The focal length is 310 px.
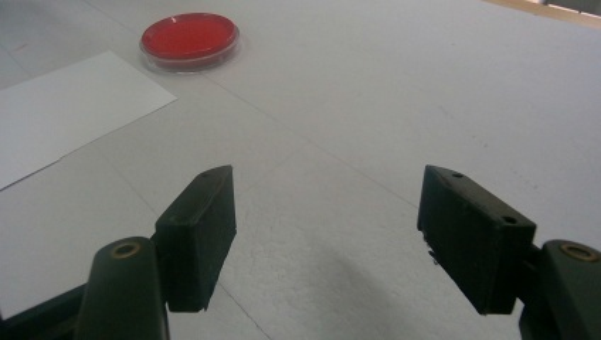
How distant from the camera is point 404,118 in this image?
0.667ft

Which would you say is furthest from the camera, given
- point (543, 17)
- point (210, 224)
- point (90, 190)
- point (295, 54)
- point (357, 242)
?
point (543, 17)

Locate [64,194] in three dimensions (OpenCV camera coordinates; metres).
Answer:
(-0.125, 0.013, 0.162)

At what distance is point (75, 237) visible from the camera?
0.146 m

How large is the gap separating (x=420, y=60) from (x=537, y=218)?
0.502 ft

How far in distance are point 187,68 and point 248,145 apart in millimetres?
99

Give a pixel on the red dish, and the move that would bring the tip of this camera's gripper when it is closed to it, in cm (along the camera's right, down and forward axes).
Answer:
[189,37], offset (-10.0, -11.5, 14.0)

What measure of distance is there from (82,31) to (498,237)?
1.180 feet

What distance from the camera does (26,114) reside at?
20.6 cm

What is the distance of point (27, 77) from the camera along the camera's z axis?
236mm

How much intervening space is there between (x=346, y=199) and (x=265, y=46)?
172 mm

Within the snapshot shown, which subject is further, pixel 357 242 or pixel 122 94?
pixel 122 94

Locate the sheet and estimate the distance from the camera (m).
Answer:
[64,106], 0.211 m

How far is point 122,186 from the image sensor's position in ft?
0.544

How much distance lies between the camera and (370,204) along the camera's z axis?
0.158 meters

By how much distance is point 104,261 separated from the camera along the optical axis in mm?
61

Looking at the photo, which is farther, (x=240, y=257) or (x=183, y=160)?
(x=183, y=160)

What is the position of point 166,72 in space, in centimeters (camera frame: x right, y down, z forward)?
(-10.4, -7.5, 23.9)

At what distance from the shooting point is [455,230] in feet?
0.262
